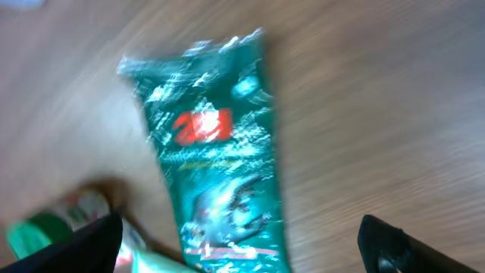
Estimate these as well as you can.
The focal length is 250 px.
How deep is the glossy green pouch located at (202, 93) relative to the fingertips, in the gripper's pointing direction?
A) 6 inches B) 10 inches C) 4 inches

A)

Do I correct left or right to get aligned with the glossy green pouch located at (202, 93)?
A) right B) left

B)

